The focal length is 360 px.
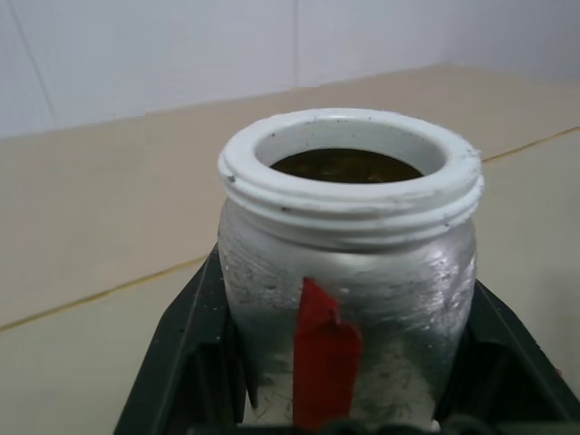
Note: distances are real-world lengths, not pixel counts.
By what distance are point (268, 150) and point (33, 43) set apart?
1.750ft

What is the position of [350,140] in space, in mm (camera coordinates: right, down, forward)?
(12, -15, 69)

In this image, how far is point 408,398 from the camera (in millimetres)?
62

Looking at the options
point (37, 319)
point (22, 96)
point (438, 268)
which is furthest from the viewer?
point (22, 96)

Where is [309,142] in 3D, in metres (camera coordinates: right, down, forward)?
(0.004, -0.015, 0.069)

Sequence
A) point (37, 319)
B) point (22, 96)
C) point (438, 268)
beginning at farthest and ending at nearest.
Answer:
point (22, 96) > point (37, 319) > point (438, 268)

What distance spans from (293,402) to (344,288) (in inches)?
1.00

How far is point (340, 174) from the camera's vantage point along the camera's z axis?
0.072m

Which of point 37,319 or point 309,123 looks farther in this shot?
point 37,319

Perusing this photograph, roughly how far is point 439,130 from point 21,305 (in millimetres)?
231

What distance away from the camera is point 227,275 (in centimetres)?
6.2

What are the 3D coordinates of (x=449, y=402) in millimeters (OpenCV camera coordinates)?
(30, 35, 66)

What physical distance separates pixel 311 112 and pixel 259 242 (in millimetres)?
29

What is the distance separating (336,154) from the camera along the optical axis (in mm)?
71

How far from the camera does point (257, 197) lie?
0.052 meters

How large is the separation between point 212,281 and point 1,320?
0.615 ft

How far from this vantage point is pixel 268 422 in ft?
0.227

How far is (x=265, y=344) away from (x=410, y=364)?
0.024 m

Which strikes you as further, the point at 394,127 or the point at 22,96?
the point at 22,96

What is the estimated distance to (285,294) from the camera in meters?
0.056

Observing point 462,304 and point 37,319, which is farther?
point 37,319

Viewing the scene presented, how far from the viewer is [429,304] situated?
0.180ft

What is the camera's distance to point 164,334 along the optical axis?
0.059 meters
